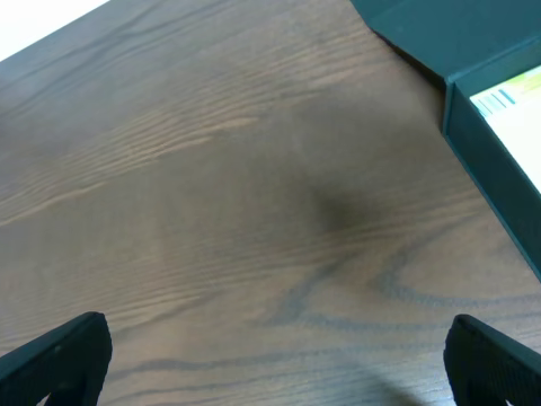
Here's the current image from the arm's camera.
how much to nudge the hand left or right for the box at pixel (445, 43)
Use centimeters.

right: 17.3 cm

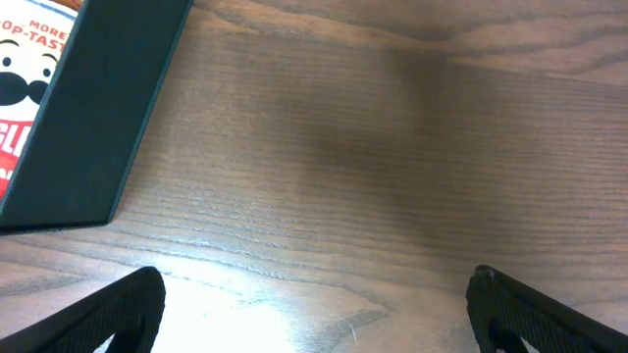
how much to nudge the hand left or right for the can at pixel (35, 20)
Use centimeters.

left: 12.9 cm

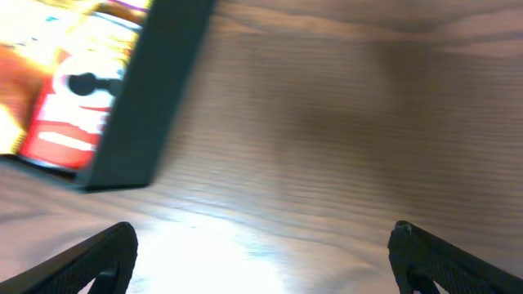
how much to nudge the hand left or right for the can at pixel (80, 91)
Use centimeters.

left: 11.0 cm

